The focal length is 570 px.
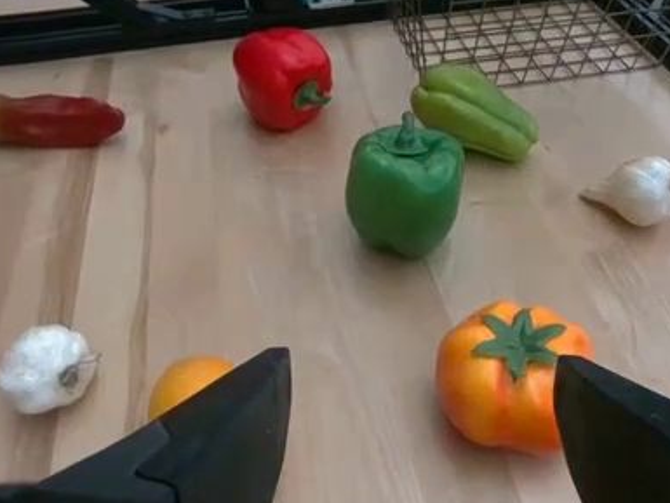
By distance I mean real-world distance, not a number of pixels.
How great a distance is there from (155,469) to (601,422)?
0.212 feet

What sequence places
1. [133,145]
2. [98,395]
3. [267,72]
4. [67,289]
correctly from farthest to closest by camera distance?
[133,145] → [267,72] → [67,289] → [98,395]

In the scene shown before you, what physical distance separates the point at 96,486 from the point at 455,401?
0.232 meters

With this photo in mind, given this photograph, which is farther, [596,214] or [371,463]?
[596,214]

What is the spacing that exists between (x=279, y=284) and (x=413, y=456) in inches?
5.74

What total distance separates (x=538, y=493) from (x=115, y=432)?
0.744 ft

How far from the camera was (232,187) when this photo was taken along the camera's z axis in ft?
1.485

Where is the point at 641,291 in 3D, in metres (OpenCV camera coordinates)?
(0.201, 0.026, 0.354)

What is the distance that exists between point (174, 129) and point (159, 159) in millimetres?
43

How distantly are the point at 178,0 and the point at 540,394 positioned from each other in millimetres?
584

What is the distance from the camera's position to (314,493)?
0.281 meters

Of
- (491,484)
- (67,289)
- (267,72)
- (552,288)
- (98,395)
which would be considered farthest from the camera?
(267,72)

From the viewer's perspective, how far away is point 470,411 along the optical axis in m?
0.262

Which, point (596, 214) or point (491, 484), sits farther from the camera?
point (596, 214)

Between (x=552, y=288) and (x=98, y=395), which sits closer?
(x=98, y=395)

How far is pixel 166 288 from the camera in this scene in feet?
1.257

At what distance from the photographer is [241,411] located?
7.7 cm

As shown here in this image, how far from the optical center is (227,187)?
45.3cm

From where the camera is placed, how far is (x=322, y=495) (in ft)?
0.920

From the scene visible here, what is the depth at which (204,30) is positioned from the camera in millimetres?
617

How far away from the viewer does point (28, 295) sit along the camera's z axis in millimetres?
387

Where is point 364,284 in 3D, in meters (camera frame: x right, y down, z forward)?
(0.020, 0.022, 0.374)

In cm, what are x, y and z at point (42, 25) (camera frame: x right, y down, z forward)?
(-30.6, -23.7, 62.4)
